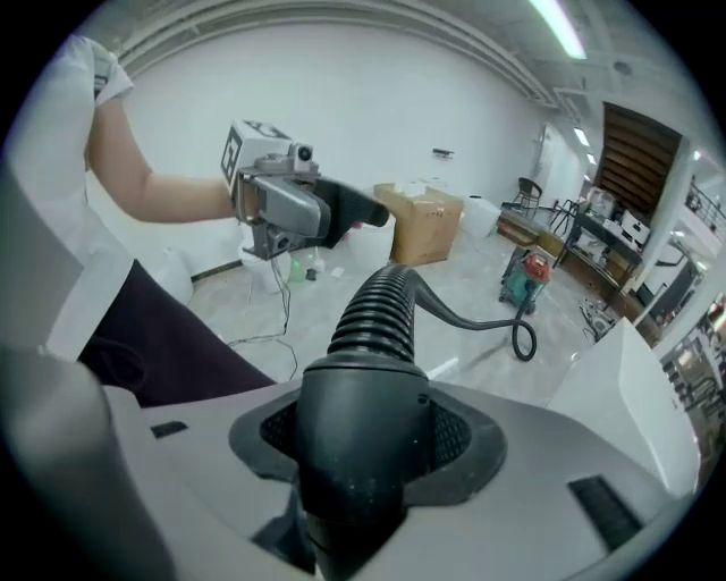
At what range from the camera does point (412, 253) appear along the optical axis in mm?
1550

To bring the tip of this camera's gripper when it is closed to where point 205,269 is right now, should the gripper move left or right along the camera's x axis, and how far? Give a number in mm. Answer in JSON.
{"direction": "left", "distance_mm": 1983}

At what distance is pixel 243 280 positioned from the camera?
63.52 inches

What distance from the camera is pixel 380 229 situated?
1358 millimetres

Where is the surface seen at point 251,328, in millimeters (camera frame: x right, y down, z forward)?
(-901, 279, 1197)

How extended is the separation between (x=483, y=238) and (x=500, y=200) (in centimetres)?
138.5

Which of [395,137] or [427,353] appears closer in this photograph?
[427,353]

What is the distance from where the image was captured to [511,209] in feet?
8.74

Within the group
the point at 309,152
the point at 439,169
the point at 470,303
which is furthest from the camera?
the point at 439,169

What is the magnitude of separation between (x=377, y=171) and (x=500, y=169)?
239.3 centimetres

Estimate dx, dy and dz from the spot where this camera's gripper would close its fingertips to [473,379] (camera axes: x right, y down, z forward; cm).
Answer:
(64.6, 46.0, 75.5)

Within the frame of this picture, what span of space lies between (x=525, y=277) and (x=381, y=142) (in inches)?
75.88

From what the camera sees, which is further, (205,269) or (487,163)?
(487,163)

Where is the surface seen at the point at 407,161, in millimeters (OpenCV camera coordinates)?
(505, -1582, 1747)

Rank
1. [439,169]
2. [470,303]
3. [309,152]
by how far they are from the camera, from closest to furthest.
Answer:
[309,152] → [470,303] → [439,169]

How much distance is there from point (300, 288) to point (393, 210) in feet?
3.72

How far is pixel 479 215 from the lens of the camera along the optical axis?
204.1 cm

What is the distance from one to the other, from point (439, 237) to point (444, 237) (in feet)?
0.20

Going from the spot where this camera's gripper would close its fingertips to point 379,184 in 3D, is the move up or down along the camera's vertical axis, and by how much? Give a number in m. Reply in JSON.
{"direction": "up", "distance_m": 1.301}

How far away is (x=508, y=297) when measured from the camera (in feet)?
4.08

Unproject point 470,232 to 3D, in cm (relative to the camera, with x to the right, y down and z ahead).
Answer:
(156.4, -91.7, 227.4)

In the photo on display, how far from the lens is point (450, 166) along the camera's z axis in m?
1.92

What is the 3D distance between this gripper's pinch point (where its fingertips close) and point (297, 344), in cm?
114.0

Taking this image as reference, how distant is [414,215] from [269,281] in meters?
1.33

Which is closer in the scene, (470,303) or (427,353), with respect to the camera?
(427,353)

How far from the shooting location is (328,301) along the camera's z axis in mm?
1385

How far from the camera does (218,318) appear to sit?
125.7 cm
